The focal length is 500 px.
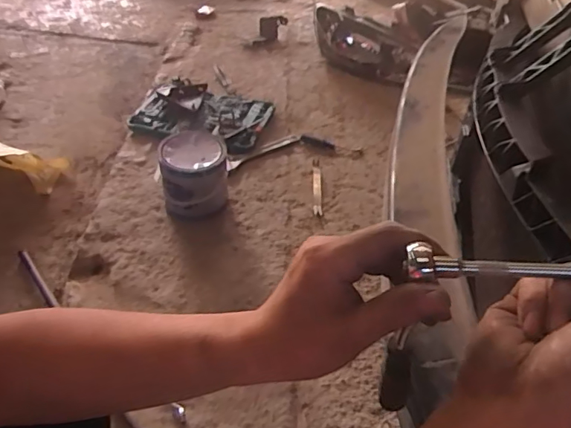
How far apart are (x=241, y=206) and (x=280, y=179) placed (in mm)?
157

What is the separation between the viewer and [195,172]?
1.106 meters

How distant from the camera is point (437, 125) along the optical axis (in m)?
0.676

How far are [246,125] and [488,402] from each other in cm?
130.1

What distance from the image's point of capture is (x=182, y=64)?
1849 millimetres

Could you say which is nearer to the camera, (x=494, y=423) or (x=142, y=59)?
(x=494, y=423)

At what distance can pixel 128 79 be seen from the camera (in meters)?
1.859

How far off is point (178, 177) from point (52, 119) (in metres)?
0.692

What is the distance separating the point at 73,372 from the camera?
342 mm

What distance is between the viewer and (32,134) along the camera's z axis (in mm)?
1482

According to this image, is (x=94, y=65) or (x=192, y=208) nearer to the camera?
(x=192, y=208)

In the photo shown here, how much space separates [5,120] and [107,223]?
0.591 meters

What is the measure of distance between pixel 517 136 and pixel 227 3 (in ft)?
7.390

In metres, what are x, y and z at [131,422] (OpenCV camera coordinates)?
(-0.251, 0.340, 0.817)

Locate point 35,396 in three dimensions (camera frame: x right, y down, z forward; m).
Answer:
(-0.173, 0.126, 0.347)

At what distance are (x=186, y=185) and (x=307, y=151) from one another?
447 mm

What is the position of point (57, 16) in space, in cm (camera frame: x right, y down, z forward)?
(-96.2, -83.3, 211.6)

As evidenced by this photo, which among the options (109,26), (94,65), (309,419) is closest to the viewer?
(309,419)

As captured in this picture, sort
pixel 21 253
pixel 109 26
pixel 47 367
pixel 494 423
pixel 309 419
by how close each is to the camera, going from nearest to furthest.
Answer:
pixel 494 423, pixel 47 367, pixel 309 419, pixel 21 253, pixel 109 26

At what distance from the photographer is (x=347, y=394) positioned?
890 millimetres

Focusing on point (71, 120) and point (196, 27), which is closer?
point (71, 120)

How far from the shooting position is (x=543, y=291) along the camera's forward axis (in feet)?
0.894

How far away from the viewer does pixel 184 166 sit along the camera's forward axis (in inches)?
43.53
